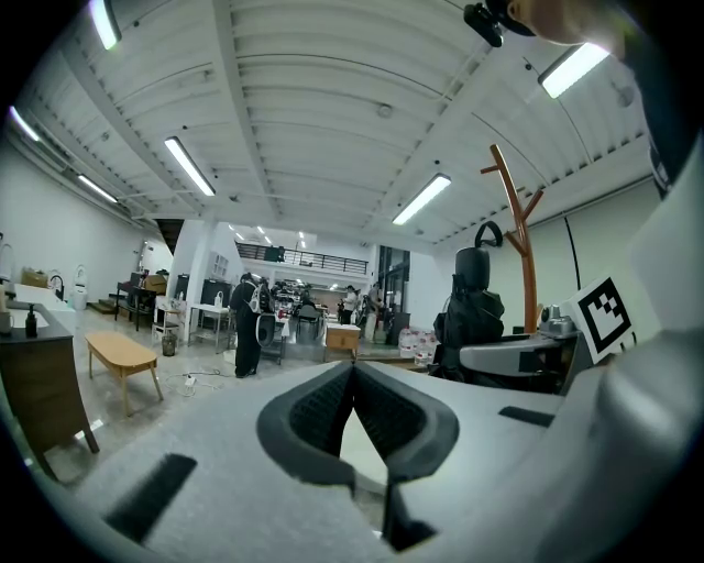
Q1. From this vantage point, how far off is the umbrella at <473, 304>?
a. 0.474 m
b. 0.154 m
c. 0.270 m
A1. b. 0.154 m

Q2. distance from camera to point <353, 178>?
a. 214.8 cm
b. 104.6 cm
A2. a. 214.8 cm

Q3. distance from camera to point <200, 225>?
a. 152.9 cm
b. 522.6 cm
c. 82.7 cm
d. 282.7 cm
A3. d. 282.7 cm

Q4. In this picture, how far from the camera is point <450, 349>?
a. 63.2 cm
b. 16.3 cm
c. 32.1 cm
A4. b. 16.3 cm

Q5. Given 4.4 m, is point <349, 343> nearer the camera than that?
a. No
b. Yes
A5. b. Yes

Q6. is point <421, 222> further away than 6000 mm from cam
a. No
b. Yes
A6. a. No

